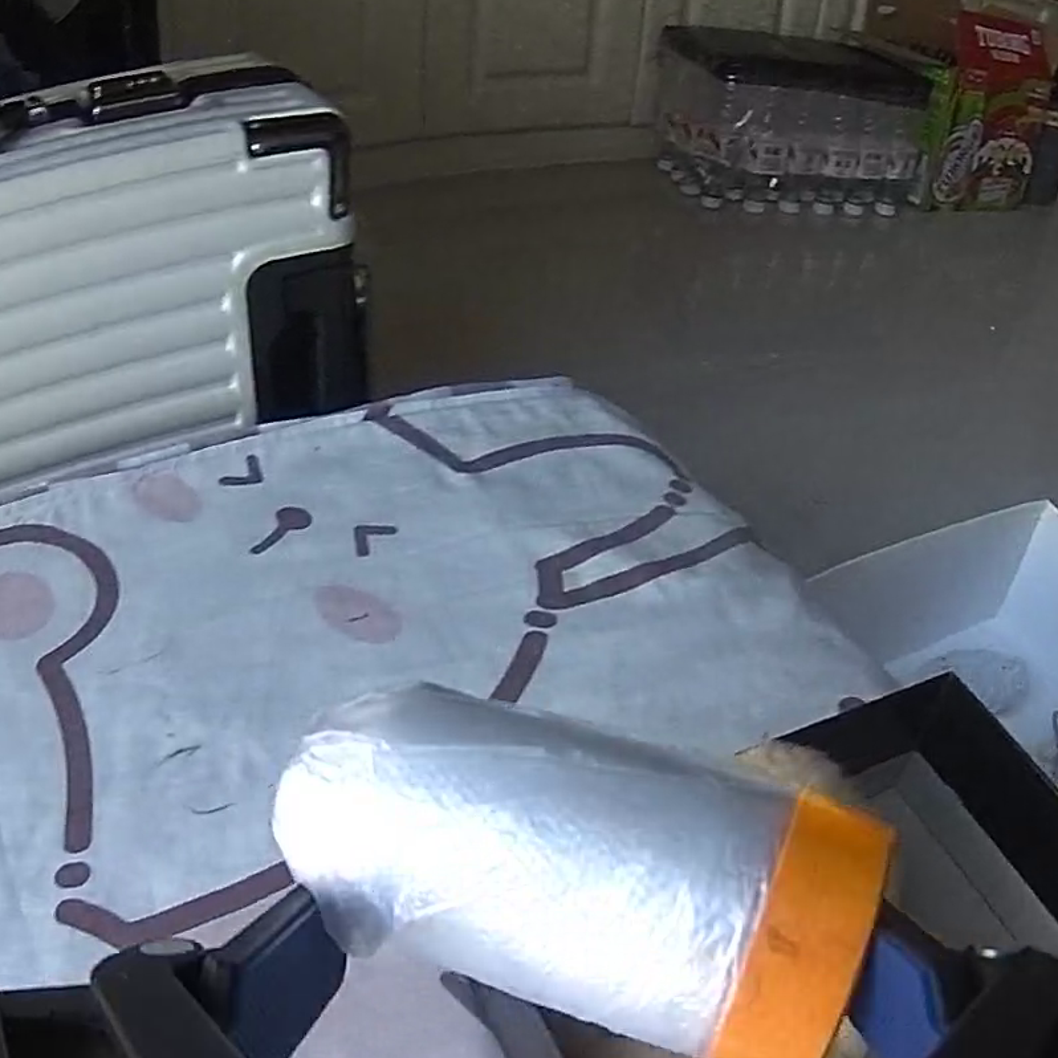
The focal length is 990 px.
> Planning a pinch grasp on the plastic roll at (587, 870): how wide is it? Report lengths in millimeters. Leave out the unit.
39
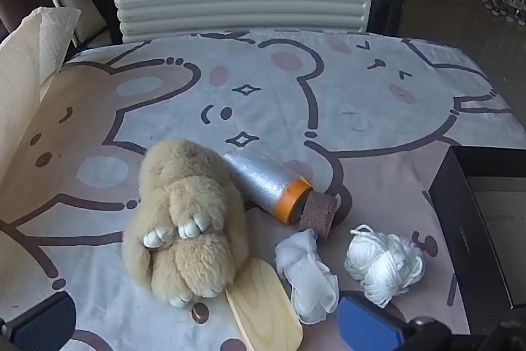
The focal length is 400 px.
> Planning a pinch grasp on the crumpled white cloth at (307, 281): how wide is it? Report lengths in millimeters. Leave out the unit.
33
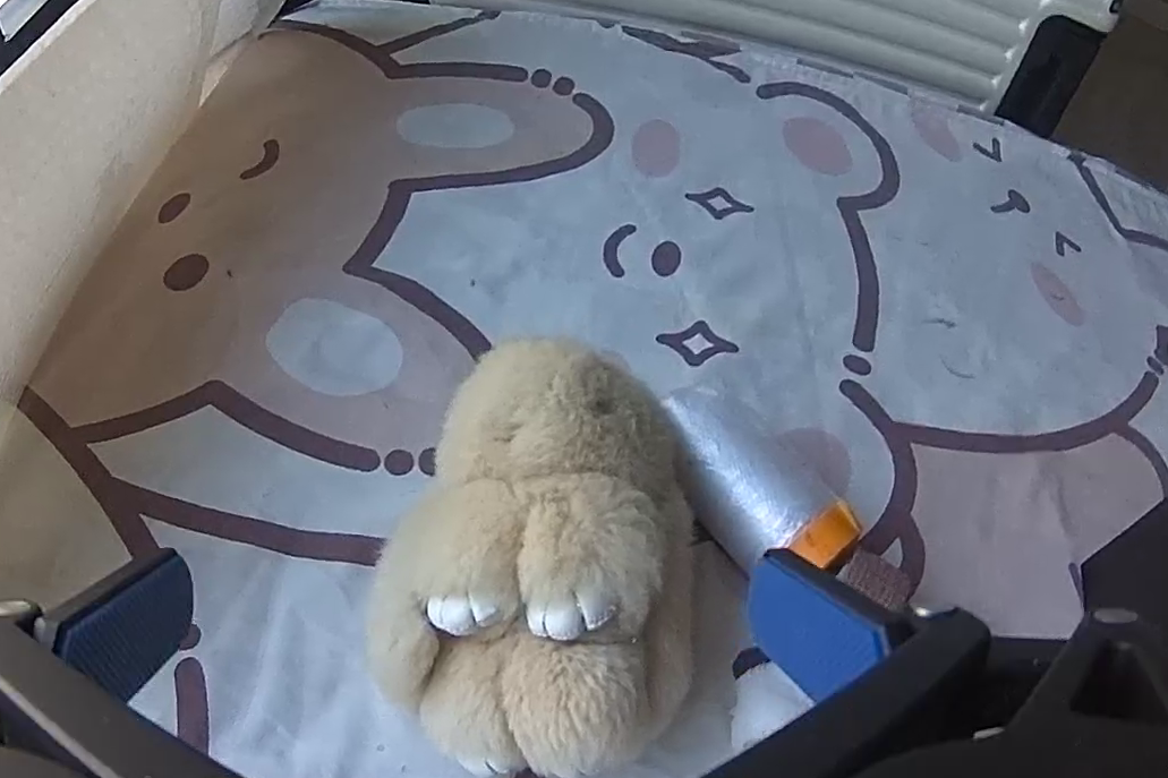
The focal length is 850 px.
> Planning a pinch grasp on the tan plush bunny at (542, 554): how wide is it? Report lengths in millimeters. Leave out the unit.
106
